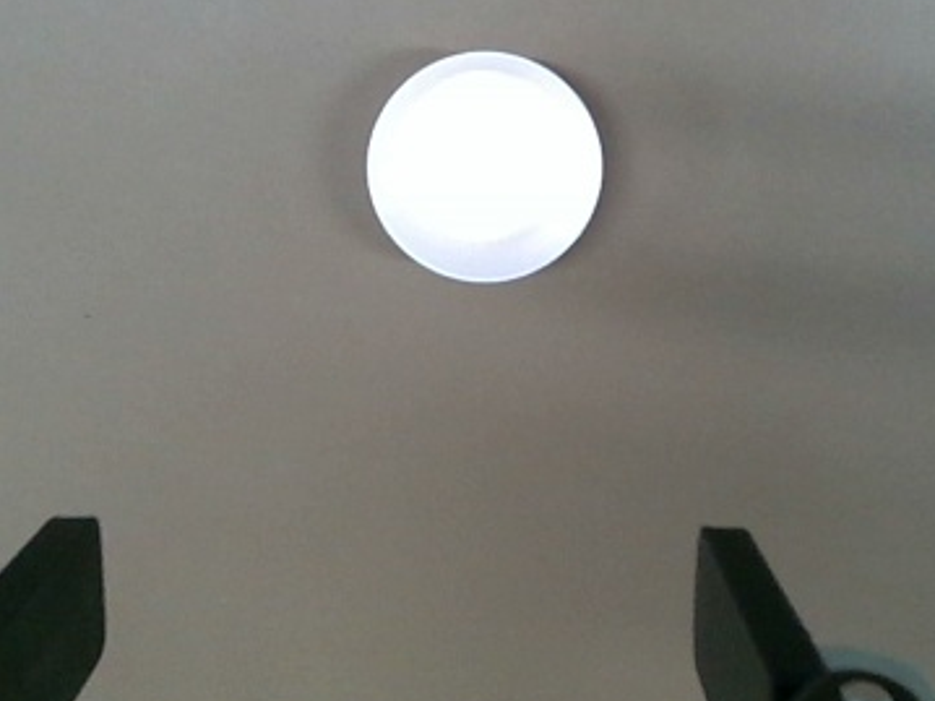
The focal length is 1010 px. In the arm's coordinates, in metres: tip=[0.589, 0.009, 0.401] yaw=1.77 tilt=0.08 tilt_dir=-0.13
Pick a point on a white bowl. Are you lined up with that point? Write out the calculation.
White bowl: at (483, 165)
Spot straight below the gripper: (465, 196)
Offset right in the picture ≈ 0.010 m
Offset up in the picture ≈ 0.017 m
Picture right, in the arm's axes = (cos(yaw), sin(yaw)) = (cos(1.77), sin(1.77)) = (-0.198, 0.980)
Picture up, in the arm's axes = (-sin(yaw), cos(yaw)) = (-0.980, -0.198)
Move = offset right × picture right + offset up × picture up = 0.010 × (-0.198, 0.980) + 0.017 × (-0.980, -0.198) = (-0.019, 0.006) m
Target = tip + move = (0.589, 0.009) + (-0.019, 0.006) = (0.570, 0.015) m
Length of the move = √((-0.019)² + 0.006²) = 0.01992 m
Lined up (within 0.02 m)? 0.01992 < 0.02, so yes
